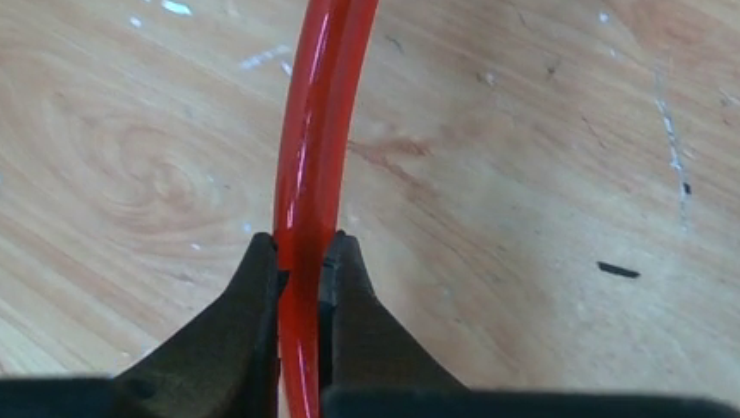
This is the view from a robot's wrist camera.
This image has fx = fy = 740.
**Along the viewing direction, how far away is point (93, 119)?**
roughly 8.4 inches

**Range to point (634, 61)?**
roughly 7.2 inches

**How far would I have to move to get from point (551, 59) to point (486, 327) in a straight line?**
roughly 2.8 inches

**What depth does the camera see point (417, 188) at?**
roughly 7.7 inches

